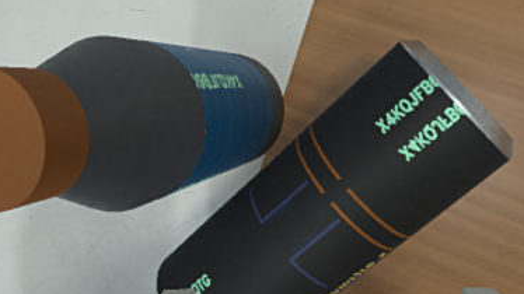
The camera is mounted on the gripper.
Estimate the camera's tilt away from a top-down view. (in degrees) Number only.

21

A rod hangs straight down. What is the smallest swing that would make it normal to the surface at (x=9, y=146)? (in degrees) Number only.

0

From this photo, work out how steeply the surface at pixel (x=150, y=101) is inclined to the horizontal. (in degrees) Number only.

66

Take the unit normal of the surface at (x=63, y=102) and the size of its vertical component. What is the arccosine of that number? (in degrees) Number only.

90

